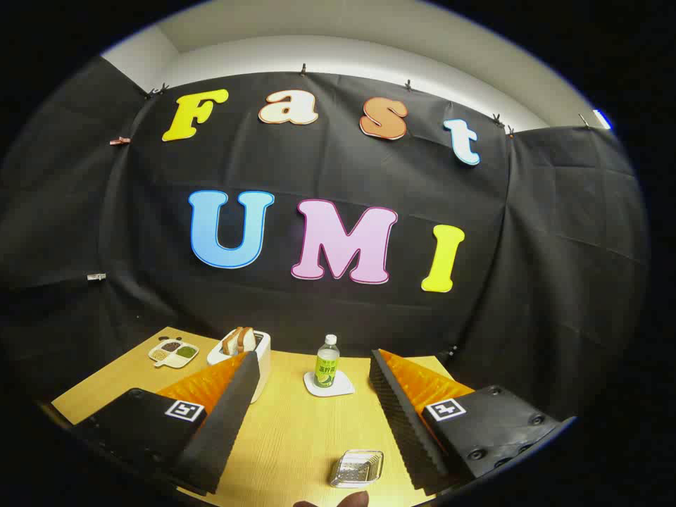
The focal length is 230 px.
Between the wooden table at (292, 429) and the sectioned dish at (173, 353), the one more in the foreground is the wooden table.
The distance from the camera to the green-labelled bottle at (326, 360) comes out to 21.3 inches.
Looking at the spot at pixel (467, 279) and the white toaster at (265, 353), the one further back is the spot at pixel (467, 279).
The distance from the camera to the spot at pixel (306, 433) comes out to 14.4 inches.
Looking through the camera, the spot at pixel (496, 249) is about 35.7 inches away.
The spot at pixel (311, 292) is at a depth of 31.7 inches.
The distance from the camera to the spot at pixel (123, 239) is 26.5 inches.
